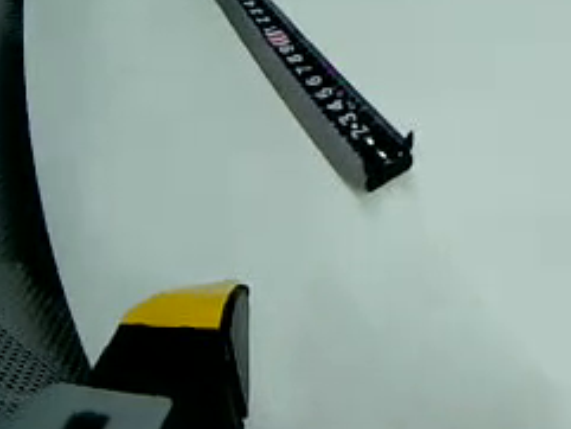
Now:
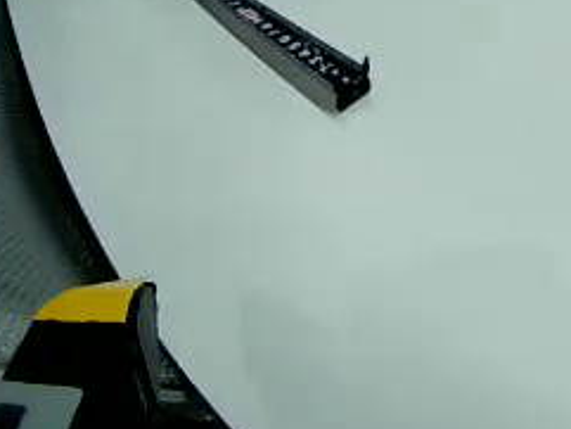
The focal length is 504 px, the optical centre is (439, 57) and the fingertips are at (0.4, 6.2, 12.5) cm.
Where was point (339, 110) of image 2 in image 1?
[369, 190]
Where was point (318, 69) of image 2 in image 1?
[349, 133]
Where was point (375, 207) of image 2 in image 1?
[395, 329]
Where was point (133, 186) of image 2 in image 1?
[116, 244]
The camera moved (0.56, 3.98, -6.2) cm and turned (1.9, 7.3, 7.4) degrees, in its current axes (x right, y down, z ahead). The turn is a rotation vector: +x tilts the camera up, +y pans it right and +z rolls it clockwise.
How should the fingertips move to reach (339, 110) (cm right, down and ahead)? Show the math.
Match in image 1: (369, 190)
Lens distortion: small
Without the rotation = (369, 190) rotated by (-1.9, -7.3, -7.4) degrees = (321, 224)
Parallax in y = 224 - 110 = 114 px
Pixels from centre = 224 - 57 = 167 px
Depth = (focal length * move down - pixels from centre * move ahead) / parallax = (504 * 3.98 - 167 * (-6.2)) / 114 = (2005.92 - (-1035.4)) / 114 = 3041.32 / 114 = 26.7 cm
Right of the camera = (x - centre x) * depth / focal length = (339 - 439) * 26.7 / 504 = -5.3 cm
Down from the camera = (y - centre y) * depth / focal length = (110 - 57) * 26.7 / 504 = 2.8 cm
From the fingertips = (right, down, depth) - fingertips = (-5.3, 2.8, 26.7) - (0.4, 6.2, 12.5) = (-5.7, -3.4, 14.2) cm
Would closing now pinch that exact spot? no
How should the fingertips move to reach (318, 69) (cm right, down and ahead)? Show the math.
Match in image 1: (349, 133)
Lens distortion: small
Without the rotation = (349, 133) rotated by (-1.9, -7.3, -7.4) degrees = (292, 168)
Parallax in y = 168 - 69 = 99 px
Pixels from centre = 168 - 57 = 111 px
Depth = (focal length * move down - pixels from centre * move ahead) / parallax = (504 * 3.98 - 111 * (-6.2)) / 99 = (2005.92 - (-688.2)) / 99 = 2694.12 / 99 = 27.2 cm
Right of the camera ~ -6.7 cm
Down from the camera ~ 0.7 cm
From the fingertips = (right, down, depth) - fingertips = (-6.7, 0.7, 27.2) - (0.4, 6.2, 12.5) = (-7.1, -5.5, 14.7) cm
Would closing now pinch that exact spot? no
